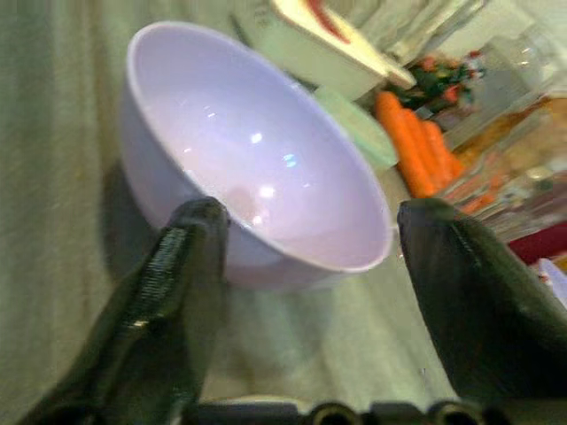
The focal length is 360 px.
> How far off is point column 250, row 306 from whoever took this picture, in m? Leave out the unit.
0.170
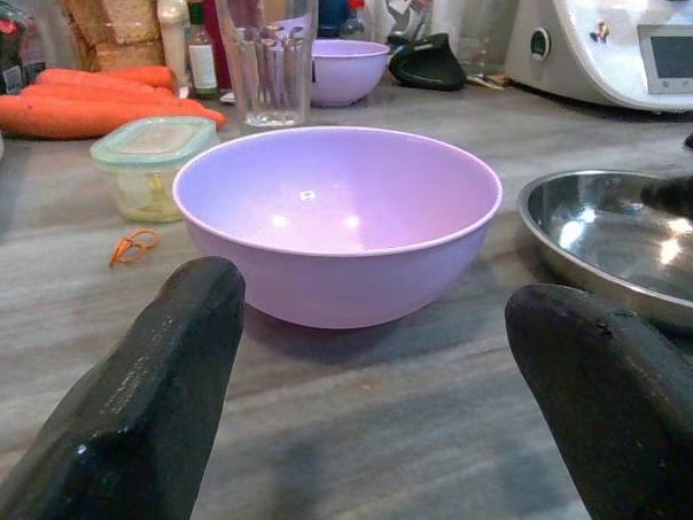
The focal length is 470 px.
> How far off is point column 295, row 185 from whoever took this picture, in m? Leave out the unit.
0.261
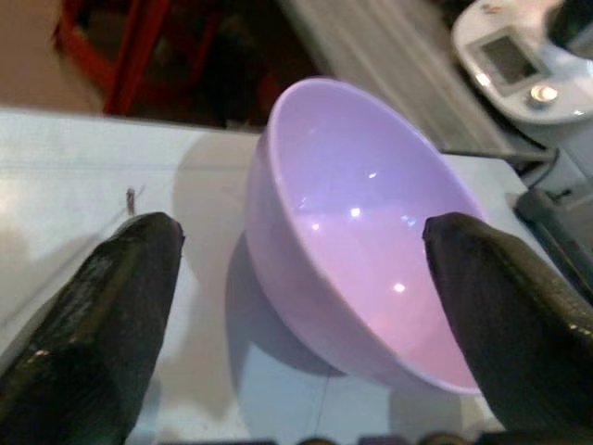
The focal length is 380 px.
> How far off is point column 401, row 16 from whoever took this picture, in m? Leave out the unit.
0.521
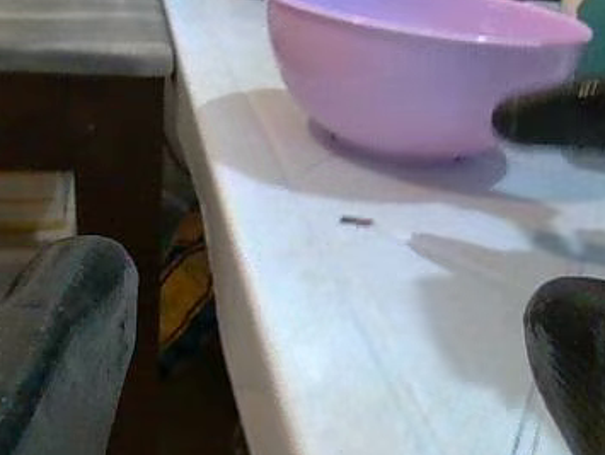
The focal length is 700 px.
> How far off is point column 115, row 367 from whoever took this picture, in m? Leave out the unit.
0.093
